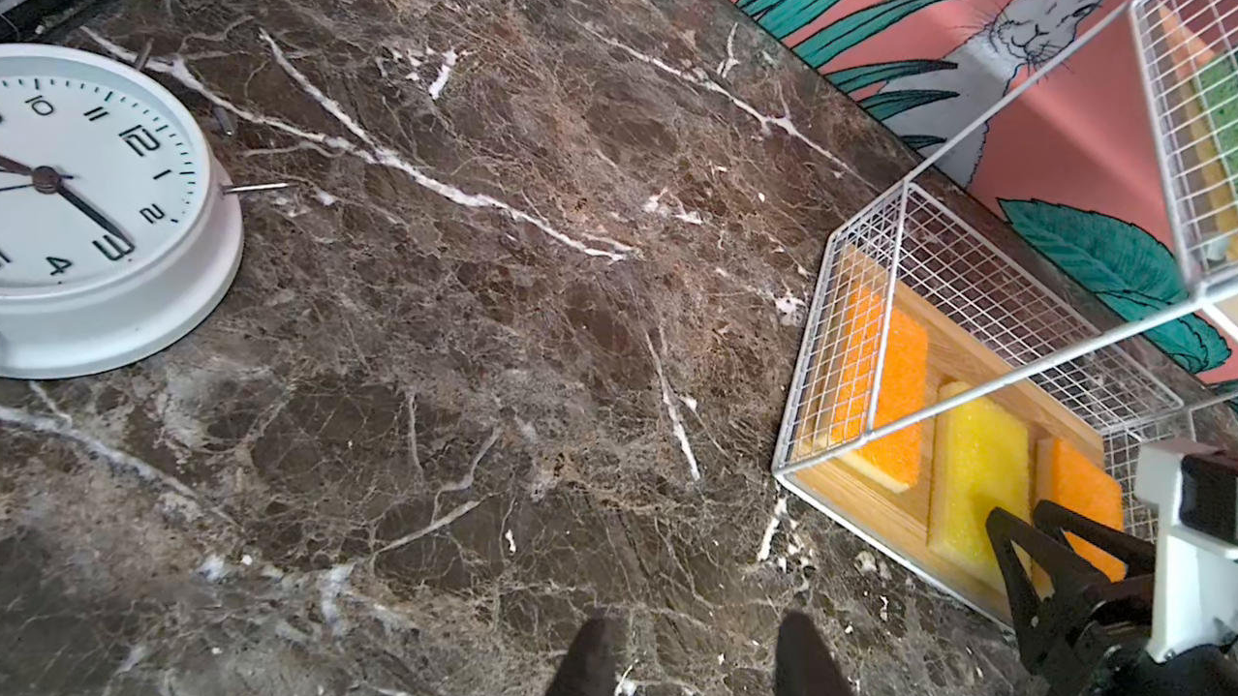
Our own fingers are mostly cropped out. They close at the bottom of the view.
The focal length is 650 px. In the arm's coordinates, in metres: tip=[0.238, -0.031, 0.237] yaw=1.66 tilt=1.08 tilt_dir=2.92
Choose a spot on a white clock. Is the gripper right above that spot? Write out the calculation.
White clock: at (33, 209)
Going straight down, the gripper lands at: (399, 679)
Gap right in the image ~ -0.159 m
Gap up in the image ~ 0.138 m
Image right, in the arm's axes = (cos(yaw), sin(yaw)) = (cos(1.66), sin(1.66)) = (-0.089, 0.996)
Image up, in the arm's axes = (-sin(yaw), cos(yaw)) = (-0.996, -0.089)
Move = gap right * image right + gap up * image up = -0.159 * (-0.089, 0.996) + 0.138 * (-0.996, -0.089) = (-0.123, -0.171) m
Target = tip + move = (0.238, -0.031) + (-0.123, -0.171) = (0.115, -0.202) m
Length of the move = sqrt((-0.123)**2 + (-0.171)**2) = 0.211 m
Lined up (within 0.02 m)? 0.211 >= 0.02, so no
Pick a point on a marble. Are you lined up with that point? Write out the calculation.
Marble: at (188, 604)
Going straight down, the gripper lands at: (399, 679)
Gap right in the image ~ -0.079 m
Gap up in the image ~ 0.023 m
Image right, in the arm's axes = (cos(yaw), sin(yaw)) = (cos(1.66), sin(1.66)) = (-0.089, 0.996)
Image up, in the arm's axes = (-sin(yaw), cos(yaw)) = (-0.996, -0.089)
Move = gap right * image right + gap up * image up = -0.079 * (-0.089, 0.996) + 0.023 * (-0.996, -0.089) = (-0.016, -0.081) m
Target = tip + move = (0.238, -0.031) + (-0.016, -0.081) = (0.222, -0.112) m
Length of the move = sqrt((-0.016)**2 + (-0.081)**2) = 0.083 m
Lined up (within 0.02 m)? 0.083 >= 0.02, so no
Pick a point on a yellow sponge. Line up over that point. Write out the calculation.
Yellow sponge: at (982, 438)
Going straight down, the gripper lands at: (399, 679)
Gap right in the image ~ 0.349 m
Gap up in the image ~ 0.132 m
Image right, in the arm's axes = (cos(yaw), sin(yaw)) = (cos(1.66), sin(1.66)) = (-0.089, 0.996)
Image up, in the arm's axes = (-sin(yaw), cos(yaw)) = (-0.996, -0.089)
Move = gap right * image right + gap up * image up = 0.349 * (-0.089, 0.996) + 0.132 * (-0.996, -0.089) = (-0.163, 0.336) m
Target = tip + move = (0.238, -0.031) + (-0.163, 0.336) = (0.075, 0.305) m
Length of the move = sqrt((-0.163)**2 + 0.336**2) = 0.373 m
Lined up before moving (within 0.02 m)? 0.373 >= 0.02, so no
